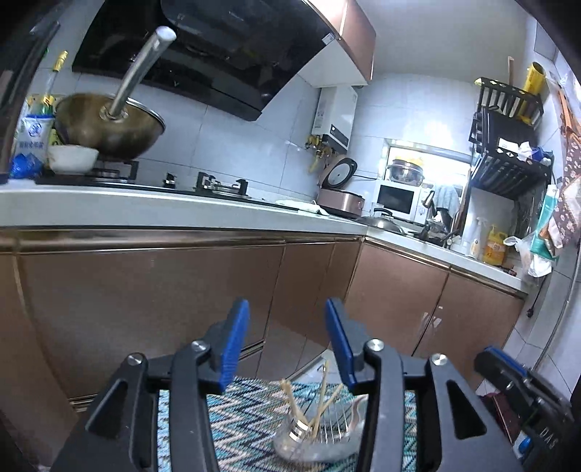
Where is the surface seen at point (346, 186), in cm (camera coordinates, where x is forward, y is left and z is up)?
(164.2, -45.6, 44.8)

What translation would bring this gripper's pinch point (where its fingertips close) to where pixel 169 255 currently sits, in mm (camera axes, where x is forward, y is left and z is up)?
(195, 191, 18)

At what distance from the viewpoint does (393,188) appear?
140.9cm

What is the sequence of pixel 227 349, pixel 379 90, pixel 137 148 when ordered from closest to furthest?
pixel 227 349
pixel 137 148
pixel 379 90

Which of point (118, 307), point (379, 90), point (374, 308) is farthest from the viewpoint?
point (379, 90)

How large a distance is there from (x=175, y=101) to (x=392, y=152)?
1.483 metres

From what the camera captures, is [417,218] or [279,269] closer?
[279,269]

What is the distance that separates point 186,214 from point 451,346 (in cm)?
113.8

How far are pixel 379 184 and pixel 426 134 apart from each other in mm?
558

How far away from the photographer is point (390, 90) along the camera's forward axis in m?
1.360

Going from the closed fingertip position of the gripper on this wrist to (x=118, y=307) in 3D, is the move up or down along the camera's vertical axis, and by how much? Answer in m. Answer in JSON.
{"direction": "down", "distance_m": 0.065}

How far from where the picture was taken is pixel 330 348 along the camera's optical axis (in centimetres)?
115.0

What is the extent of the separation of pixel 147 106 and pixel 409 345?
1.531m

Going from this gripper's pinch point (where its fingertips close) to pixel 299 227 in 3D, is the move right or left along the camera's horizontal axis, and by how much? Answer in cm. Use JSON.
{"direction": "right", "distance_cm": 3.1}

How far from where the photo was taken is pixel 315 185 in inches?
61.84

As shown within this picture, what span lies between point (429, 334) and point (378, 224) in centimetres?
60.3

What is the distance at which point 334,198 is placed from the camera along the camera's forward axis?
1.416 meters

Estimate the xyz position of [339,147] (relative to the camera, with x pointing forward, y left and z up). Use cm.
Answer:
(144.4, -36.6, 69.0)

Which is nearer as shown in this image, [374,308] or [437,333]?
[437,333]

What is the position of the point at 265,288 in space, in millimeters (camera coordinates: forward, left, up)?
(554, 57, -111)

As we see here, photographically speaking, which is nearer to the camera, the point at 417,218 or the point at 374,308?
the point at 374,308

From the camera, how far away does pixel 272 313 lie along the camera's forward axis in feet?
2.022

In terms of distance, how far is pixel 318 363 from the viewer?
114.5 centimetres

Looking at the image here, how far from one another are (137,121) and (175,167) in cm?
48.8

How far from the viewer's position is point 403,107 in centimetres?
132.3

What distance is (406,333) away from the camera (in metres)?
0.896

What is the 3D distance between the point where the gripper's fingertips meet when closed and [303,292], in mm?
605
